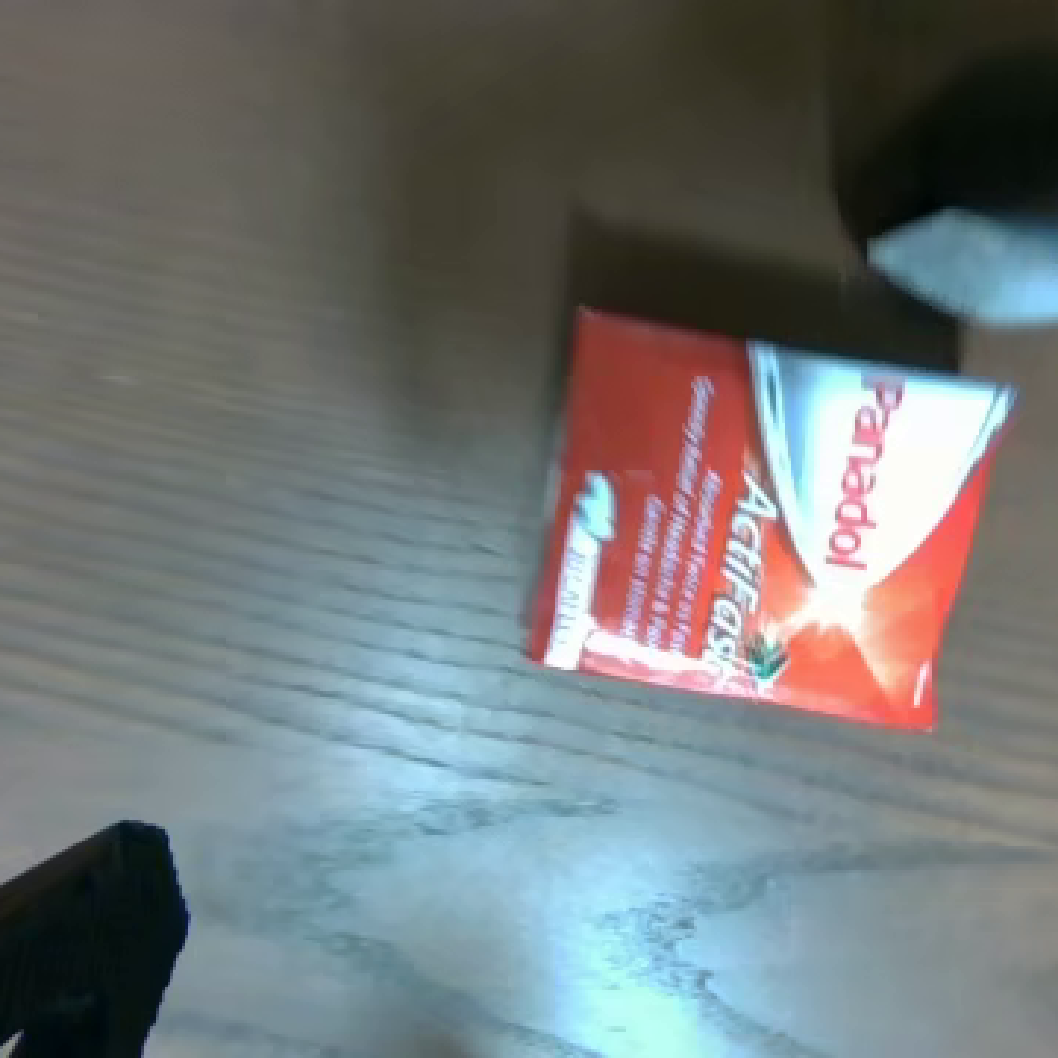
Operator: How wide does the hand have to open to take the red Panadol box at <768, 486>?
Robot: 8.2cm
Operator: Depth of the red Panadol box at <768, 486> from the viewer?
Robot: The depth is 18.1cm.
